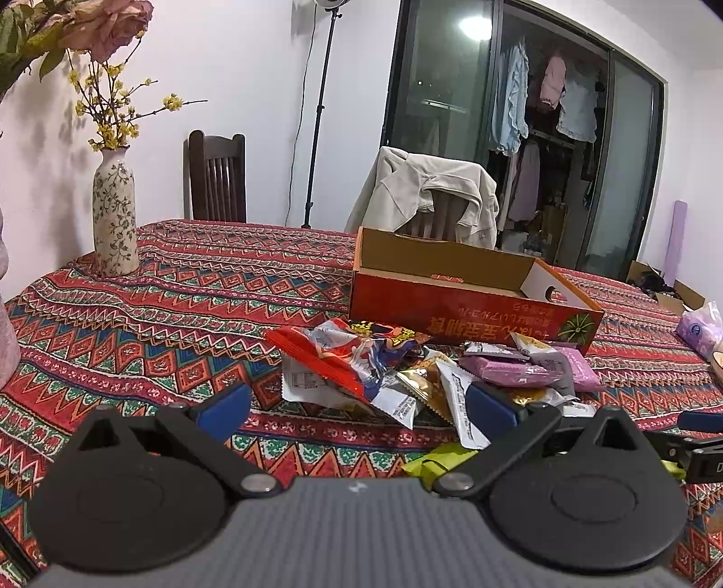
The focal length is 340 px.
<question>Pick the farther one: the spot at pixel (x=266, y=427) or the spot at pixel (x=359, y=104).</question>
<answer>spot at pixel (x=359, y=104)</answer>
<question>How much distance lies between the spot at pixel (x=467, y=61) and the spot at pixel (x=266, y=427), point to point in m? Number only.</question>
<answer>2.383</answer>
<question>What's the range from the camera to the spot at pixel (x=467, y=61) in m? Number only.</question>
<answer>1.732</answer>
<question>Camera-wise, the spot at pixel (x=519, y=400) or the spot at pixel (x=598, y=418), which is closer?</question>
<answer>spot at pixel (x=598, y=418)</answer>
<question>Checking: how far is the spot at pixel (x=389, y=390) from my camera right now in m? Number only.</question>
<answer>0.259</answer>
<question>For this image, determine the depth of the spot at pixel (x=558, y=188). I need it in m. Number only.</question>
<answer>3.421</answer>
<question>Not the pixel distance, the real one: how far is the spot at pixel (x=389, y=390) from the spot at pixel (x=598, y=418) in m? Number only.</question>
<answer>0.192</answer>
